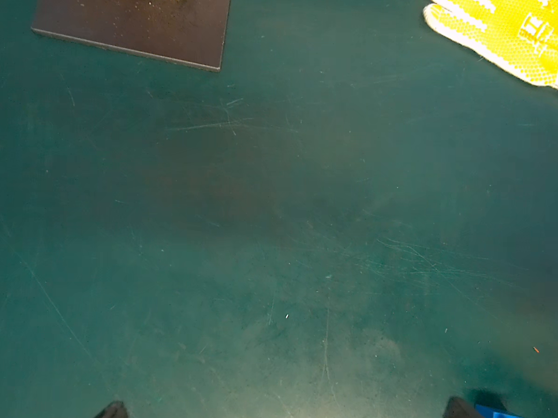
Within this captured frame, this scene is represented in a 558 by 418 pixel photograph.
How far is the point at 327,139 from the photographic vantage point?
0.274m

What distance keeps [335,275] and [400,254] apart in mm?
60

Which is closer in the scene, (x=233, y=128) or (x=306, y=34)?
(x=233, y=128)

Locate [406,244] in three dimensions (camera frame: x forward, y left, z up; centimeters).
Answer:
(26.5, -11.0, -2.9)

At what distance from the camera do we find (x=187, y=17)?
10.91 inches

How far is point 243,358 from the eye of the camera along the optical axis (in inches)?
9.02

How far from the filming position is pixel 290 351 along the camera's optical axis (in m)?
0.235

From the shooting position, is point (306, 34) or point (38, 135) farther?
point (306, 34)

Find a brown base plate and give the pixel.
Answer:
(134, 30)

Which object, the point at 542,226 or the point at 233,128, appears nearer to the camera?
the point at 233,128

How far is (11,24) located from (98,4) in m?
0.066

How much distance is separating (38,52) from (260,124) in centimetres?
18.0

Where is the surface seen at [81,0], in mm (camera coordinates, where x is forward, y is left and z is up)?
(267, 162, 160)

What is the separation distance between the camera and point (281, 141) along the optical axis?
0.268 metres

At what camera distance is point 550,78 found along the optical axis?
0.311 metres

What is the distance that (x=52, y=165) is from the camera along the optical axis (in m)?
0.239

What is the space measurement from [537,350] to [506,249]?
84 mm

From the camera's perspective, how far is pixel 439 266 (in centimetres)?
26.5
